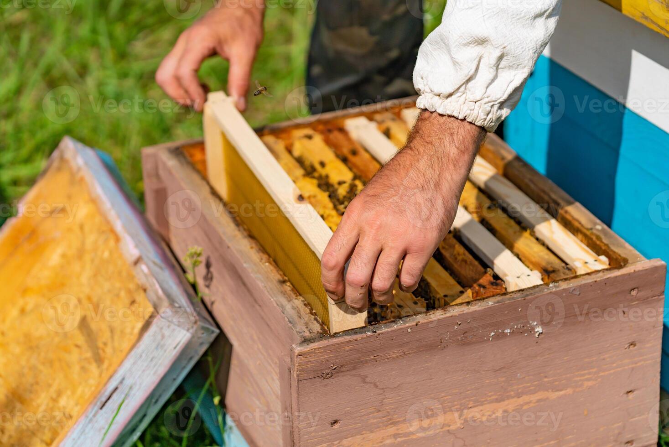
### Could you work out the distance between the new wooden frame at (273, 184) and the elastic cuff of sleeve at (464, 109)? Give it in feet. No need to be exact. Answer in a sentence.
Taking depth into account, the new wooden frame at (273, 184) and the elastic cuff of sleeve at (464, 109) are 1 ft apart.

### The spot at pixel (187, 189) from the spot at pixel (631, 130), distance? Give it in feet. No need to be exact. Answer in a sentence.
A straight line from the spot at pixel (187, 189) to the spot at pixel (631, 130) would be 2 ft long.

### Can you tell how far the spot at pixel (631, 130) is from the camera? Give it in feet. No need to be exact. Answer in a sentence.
The spot at pixel (631, 130) is at a depth of 4 ft.

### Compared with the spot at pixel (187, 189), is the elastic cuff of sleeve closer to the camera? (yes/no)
yes

